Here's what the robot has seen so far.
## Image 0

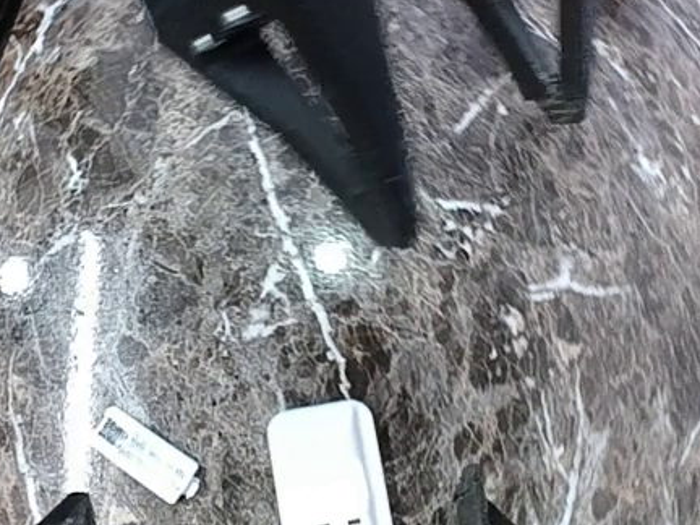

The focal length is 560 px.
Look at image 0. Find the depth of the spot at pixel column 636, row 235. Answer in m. 0.321
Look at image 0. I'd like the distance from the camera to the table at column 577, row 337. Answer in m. 0.290
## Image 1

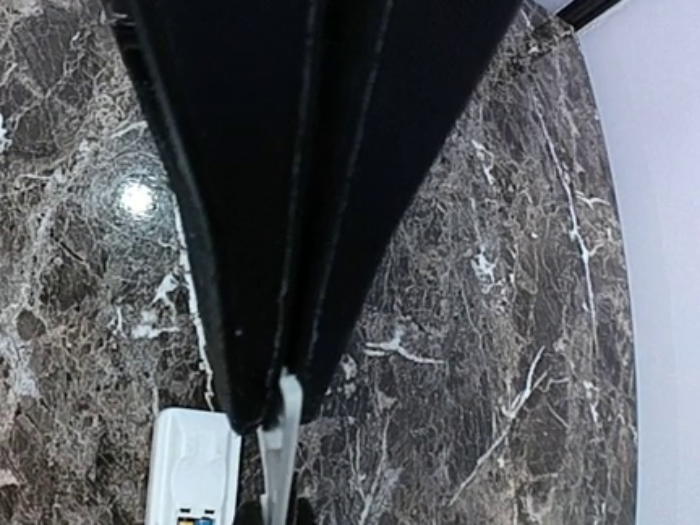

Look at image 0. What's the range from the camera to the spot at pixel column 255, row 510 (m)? 0.239
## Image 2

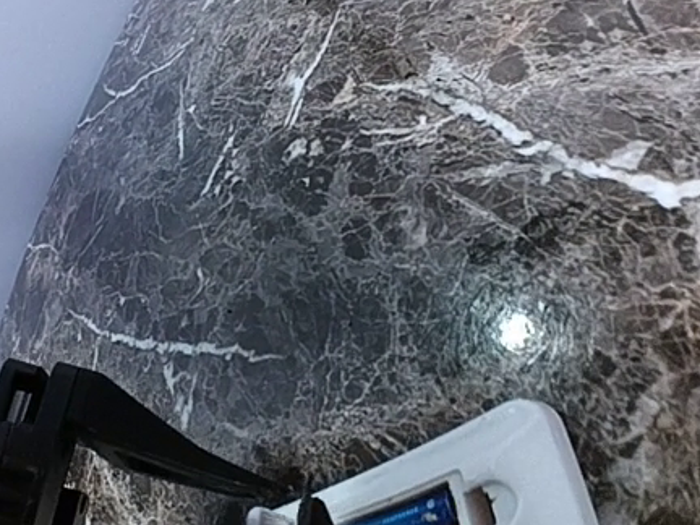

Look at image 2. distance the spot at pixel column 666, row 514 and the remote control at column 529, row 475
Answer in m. 0.036
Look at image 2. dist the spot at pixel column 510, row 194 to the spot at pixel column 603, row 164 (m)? 0.031
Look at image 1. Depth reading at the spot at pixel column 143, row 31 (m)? 0.043
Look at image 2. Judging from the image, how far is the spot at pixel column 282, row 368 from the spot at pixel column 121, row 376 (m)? 0.148
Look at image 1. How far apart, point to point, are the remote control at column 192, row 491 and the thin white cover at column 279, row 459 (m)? 0.220
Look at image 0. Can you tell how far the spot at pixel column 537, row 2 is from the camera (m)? 0.405
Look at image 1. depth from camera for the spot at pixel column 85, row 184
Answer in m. 0.298
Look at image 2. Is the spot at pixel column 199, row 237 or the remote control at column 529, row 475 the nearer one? remote control at column 529, row 475
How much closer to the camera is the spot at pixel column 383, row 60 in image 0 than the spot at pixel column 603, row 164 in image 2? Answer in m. 0.051
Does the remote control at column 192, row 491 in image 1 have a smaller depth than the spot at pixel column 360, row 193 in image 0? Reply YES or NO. NO
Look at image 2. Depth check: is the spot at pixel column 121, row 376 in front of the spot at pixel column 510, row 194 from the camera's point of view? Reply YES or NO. NO
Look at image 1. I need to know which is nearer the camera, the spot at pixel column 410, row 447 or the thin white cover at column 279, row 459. thin white cover at column 279, row 459
